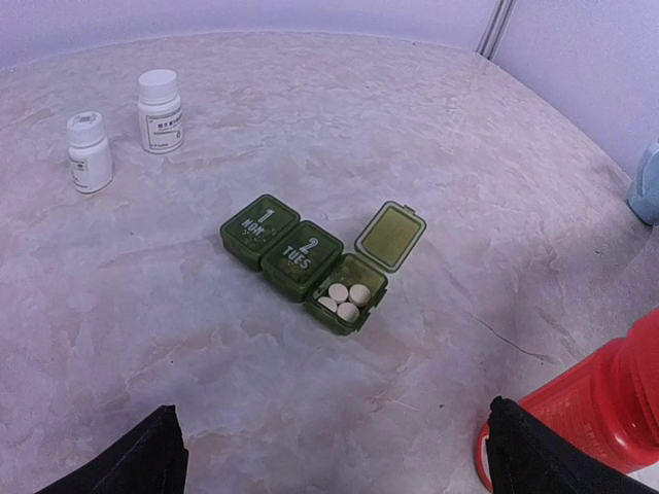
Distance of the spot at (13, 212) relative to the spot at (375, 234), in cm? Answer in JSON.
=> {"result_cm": 25.1}
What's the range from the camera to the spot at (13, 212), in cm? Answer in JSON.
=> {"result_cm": 18.9}
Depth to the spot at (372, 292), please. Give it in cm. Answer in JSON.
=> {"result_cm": 19.1}
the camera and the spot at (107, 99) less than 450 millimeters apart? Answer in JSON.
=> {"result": true}
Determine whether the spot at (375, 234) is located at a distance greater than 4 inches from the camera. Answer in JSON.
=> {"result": true}
